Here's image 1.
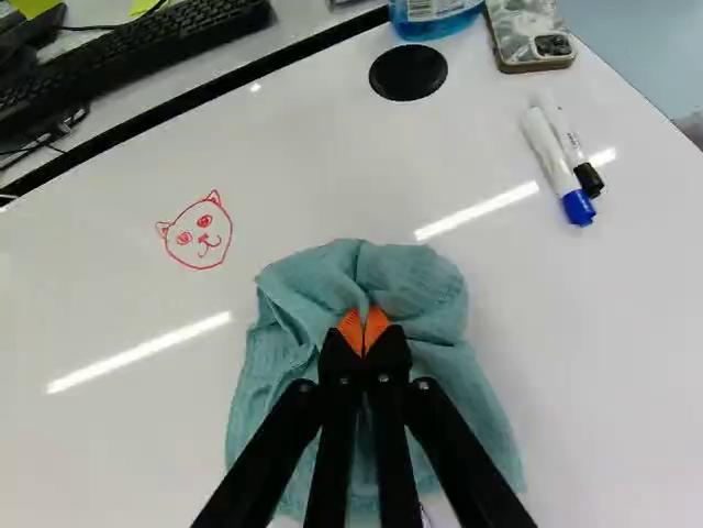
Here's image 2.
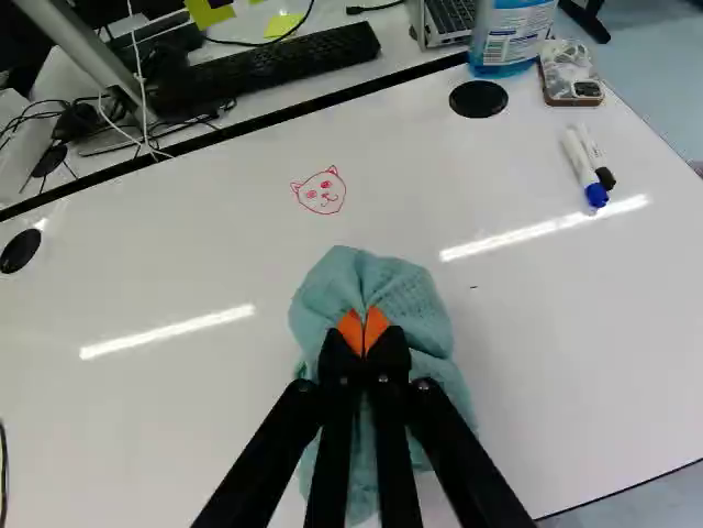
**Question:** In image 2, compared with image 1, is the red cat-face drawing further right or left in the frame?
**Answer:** right

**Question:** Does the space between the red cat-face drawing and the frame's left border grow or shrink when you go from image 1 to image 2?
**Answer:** grow

